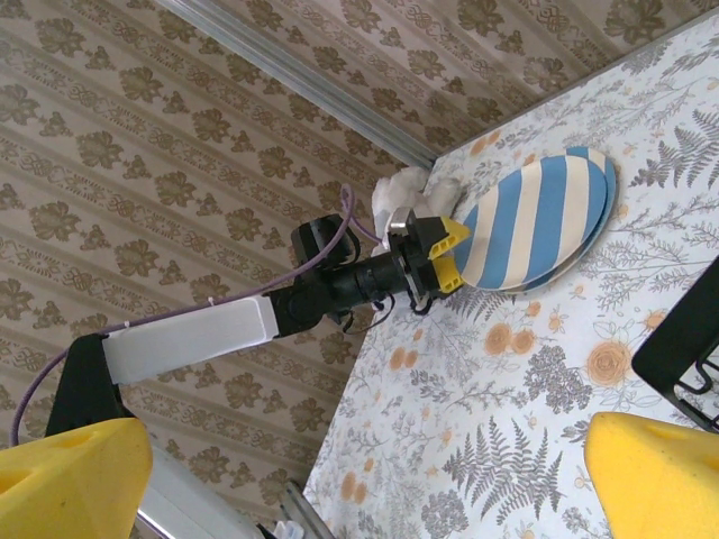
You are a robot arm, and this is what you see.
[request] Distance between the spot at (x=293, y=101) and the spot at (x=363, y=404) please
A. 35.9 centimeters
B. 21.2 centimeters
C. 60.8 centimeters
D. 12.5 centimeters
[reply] C
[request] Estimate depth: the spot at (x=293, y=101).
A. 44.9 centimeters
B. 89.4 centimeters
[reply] B
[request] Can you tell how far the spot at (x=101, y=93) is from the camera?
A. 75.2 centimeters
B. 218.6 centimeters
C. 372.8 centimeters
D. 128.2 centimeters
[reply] A
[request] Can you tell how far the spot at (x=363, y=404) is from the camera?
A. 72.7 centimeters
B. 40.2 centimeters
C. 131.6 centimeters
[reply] A
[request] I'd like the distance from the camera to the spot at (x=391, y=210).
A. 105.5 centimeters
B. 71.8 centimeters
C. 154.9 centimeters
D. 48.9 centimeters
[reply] B
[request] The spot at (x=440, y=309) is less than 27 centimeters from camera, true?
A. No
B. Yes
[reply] A
